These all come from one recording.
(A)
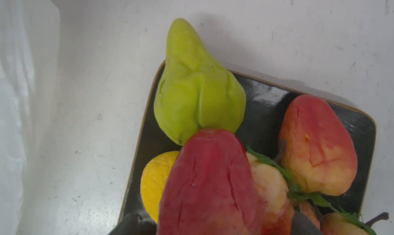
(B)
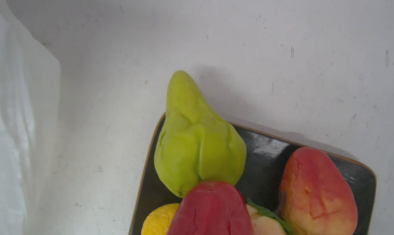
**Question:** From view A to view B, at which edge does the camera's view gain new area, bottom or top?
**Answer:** Top

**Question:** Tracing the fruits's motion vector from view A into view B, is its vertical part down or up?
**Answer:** Down

